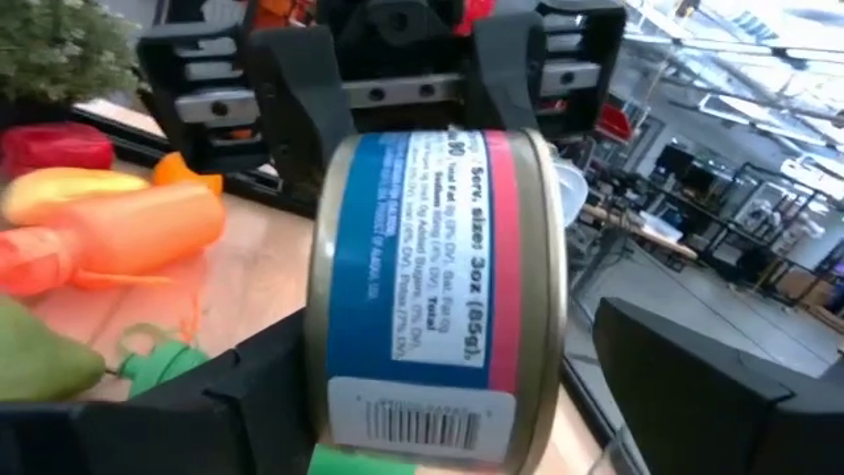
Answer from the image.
If this image were shown on a transparent display and viewed from its back, is the pear at pixel x=50, y=367 to the left or right of the can at pixel x=435, y=321?
a. right
b. left
a
If the two objects were slid sideways until they lined up along the camera's line of sight, which would be blocked from view, the pear at pixel x=50, y=367 or the can at pixel x=435, y=321?
a. the pear
b. the can
a
Suppose the can at pixel x=435, y=321 gets carried past the pear at pixel x=50, y=367 to its far side. Would it go right or left across the image?
a. left
b. right
a
